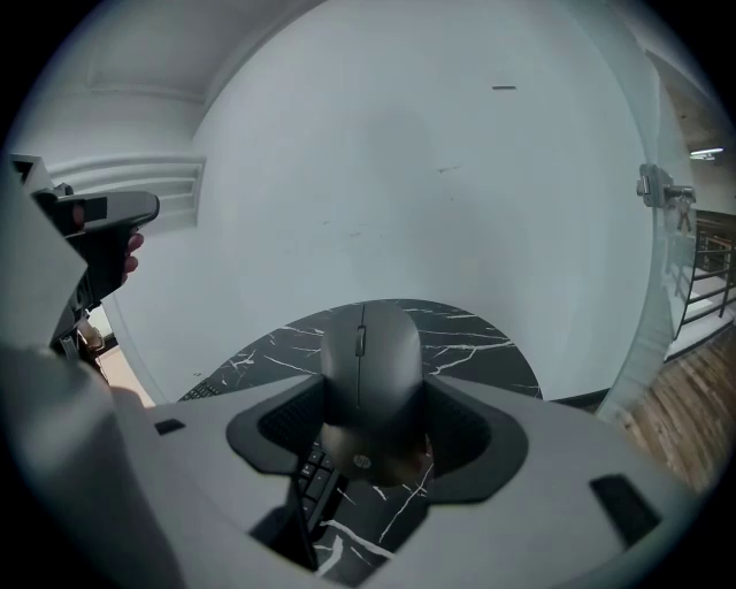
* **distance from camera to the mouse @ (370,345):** 9.7cm
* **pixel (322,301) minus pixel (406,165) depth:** 32.7cm
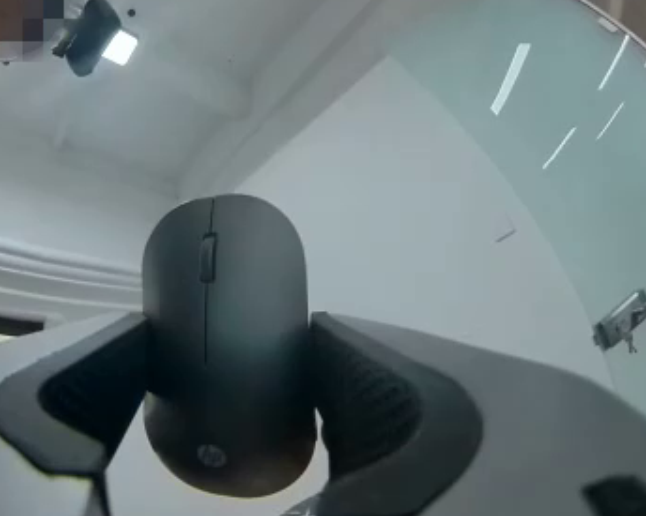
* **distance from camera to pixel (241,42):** 158.4cm
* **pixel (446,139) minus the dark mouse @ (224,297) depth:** 110.1cm
